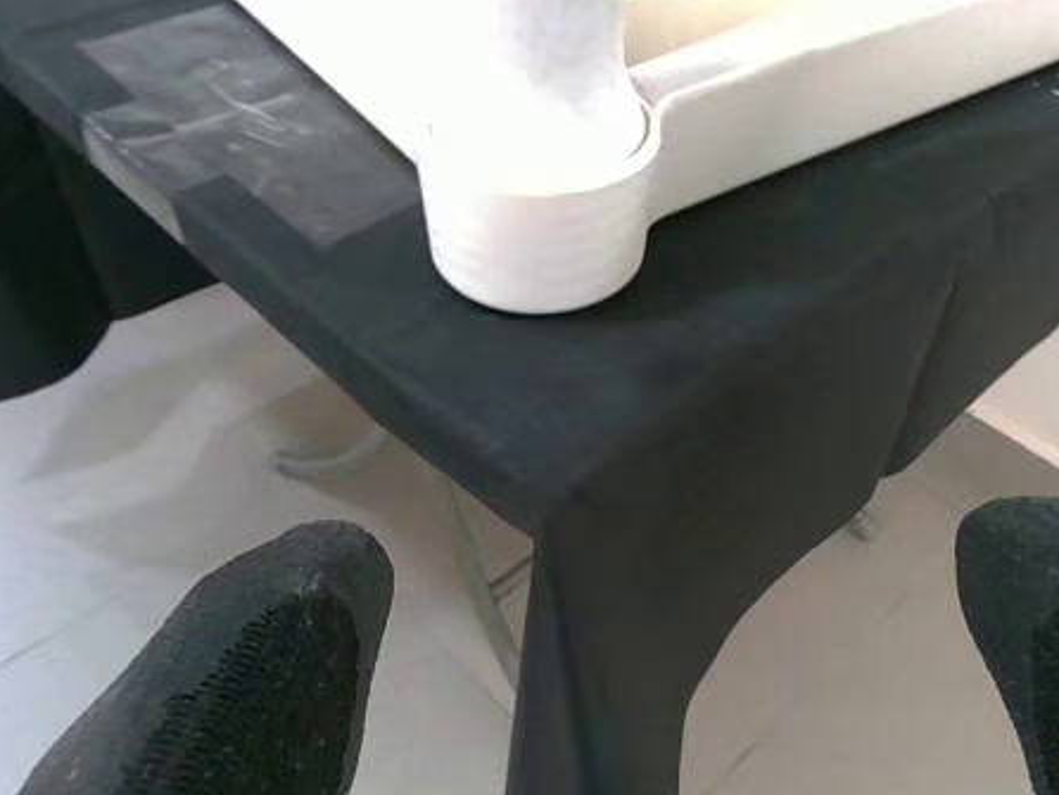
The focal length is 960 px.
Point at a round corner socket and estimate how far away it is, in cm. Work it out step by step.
Position in the image: (525, 250)
Endpoints: (428, 230), (652, 204)
Size in pixels = √((652 - 428)² + (230 - 204)²) = 226 px
Real size ≈ 5.6 cm
Distance from the camera = focal length × real size / size in pixels = 960 × 5.6 / 226 = 23.8 cm
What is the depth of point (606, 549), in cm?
22.8
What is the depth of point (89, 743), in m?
0.065
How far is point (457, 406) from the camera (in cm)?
22.5
